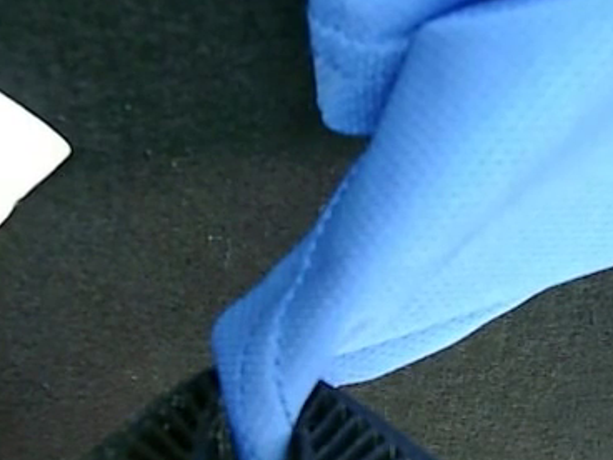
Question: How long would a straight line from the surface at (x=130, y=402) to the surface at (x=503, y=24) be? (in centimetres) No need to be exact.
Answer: About 14 cm.

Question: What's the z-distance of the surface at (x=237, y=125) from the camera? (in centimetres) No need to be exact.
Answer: About 16 cm.

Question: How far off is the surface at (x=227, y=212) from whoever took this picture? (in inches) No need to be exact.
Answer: About 7 in.

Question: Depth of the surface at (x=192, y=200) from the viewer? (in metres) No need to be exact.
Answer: About 0.17 m.

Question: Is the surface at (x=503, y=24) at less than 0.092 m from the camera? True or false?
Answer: False.

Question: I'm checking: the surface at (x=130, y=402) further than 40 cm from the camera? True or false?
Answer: False.

